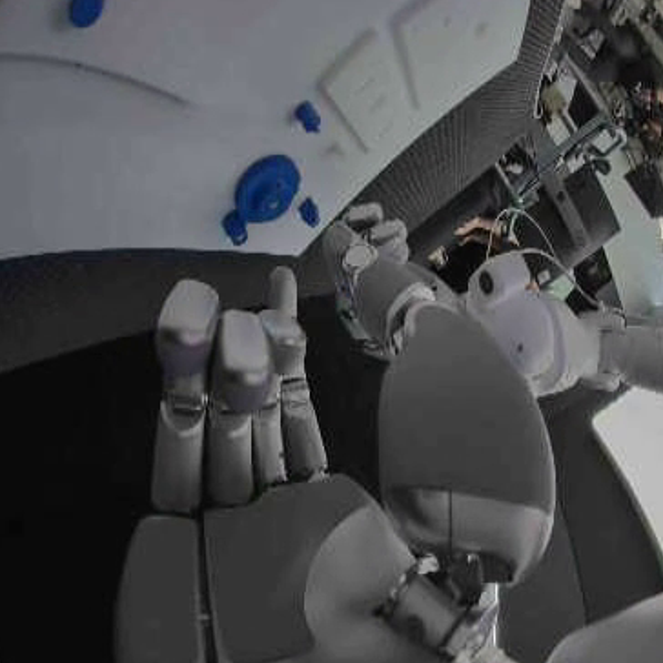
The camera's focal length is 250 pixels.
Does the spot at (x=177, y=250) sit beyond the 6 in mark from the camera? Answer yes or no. yes
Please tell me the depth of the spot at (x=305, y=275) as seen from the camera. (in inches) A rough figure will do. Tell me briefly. Depth: 19 in.
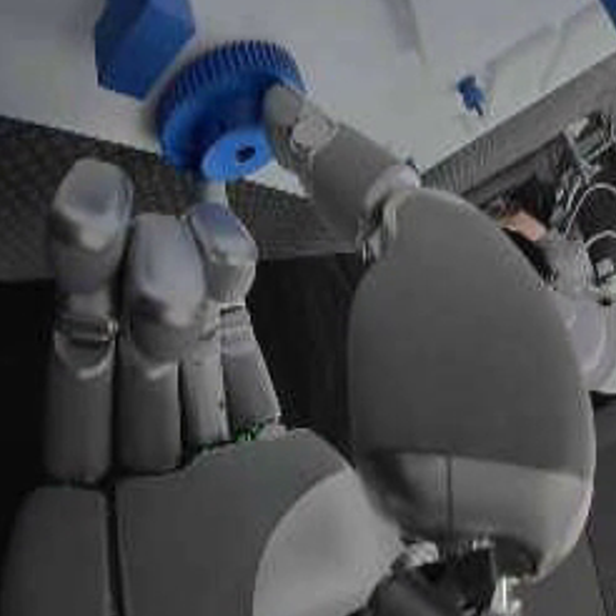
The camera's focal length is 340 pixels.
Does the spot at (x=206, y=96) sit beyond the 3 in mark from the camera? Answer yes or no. yes
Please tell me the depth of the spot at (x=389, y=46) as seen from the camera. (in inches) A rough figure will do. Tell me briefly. Depth: 5 in.
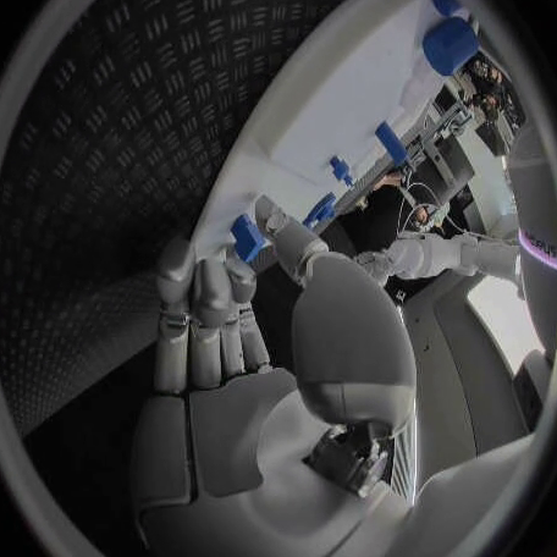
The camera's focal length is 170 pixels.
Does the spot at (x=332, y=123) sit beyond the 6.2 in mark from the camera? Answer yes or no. no
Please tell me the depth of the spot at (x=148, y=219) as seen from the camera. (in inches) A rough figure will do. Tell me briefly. Depth: 3 in.
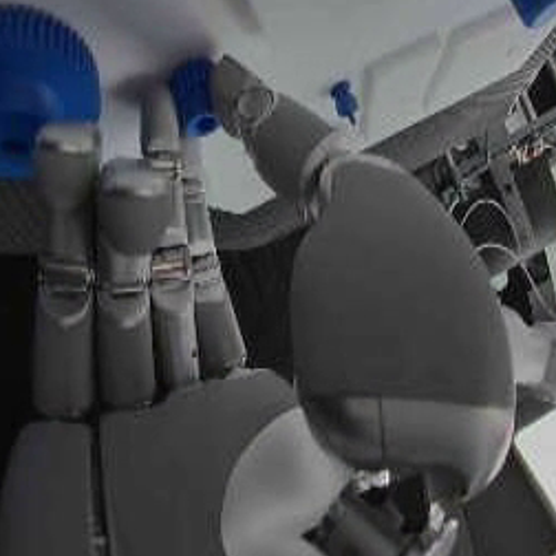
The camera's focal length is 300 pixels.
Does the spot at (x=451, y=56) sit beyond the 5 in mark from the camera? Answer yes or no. yes
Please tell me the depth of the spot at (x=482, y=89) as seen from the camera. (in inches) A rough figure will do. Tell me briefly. Depth: 11 in.
